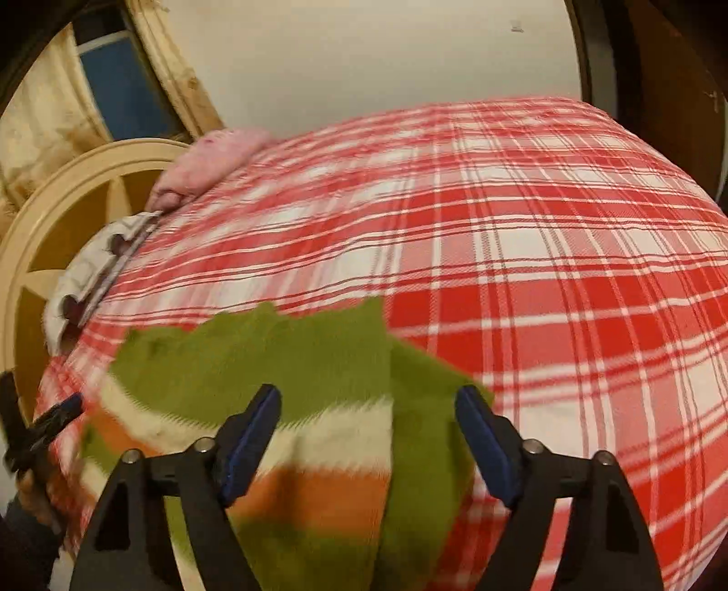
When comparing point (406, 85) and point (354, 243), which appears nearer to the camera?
point (354, 243)

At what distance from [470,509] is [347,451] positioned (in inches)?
3.05

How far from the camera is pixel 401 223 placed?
29.4 cm

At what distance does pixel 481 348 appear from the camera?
177 millimetres

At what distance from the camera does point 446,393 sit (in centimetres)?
15.3

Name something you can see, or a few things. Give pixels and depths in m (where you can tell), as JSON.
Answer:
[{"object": "sweater", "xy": [296, 364], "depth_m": 0.197}, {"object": "curtained window", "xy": [118, 91]}]

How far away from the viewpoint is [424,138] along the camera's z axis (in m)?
0.503

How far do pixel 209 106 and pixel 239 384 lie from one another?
1776 mm

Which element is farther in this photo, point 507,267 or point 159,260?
point 159,260

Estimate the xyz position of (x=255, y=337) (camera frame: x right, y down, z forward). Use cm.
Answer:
(-9.6, 2.2, 22.8)

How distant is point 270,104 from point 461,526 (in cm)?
185.0

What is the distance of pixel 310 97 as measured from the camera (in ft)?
3.983

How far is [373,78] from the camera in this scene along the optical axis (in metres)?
1.130

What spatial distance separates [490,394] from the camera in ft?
0.508

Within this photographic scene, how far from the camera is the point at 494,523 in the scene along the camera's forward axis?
10.8cm

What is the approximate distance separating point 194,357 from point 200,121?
1615mm

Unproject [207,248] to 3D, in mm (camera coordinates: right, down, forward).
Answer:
(-287, -116, 438)

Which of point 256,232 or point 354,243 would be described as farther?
point 256,232
